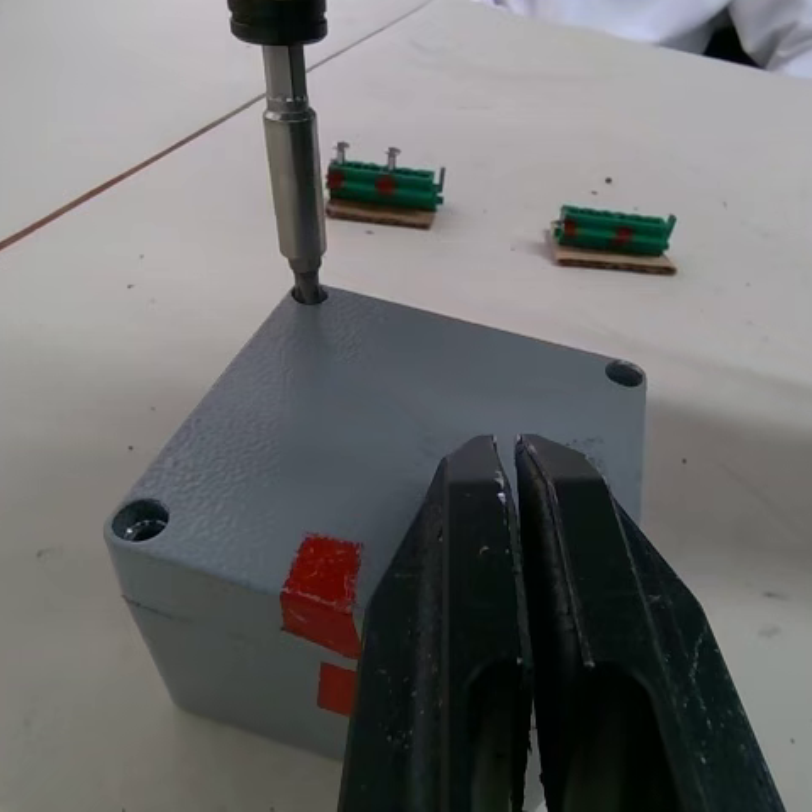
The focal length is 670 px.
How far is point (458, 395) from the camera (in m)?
0.124
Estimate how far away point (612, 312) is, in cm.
25.1
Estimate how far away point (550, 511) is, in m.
0.075
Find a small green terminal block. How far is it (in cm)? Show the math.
Location: (583, 228)
Edges: (553, 225), (667, 236)
Apparent size = √((667 − 553)² + (236 − 225)²) = 115 px
Real size ≈ 4.9 cm
Distance = focal length × real size / apparent size = 670 × 4.9 / 115 = 28.5 cm
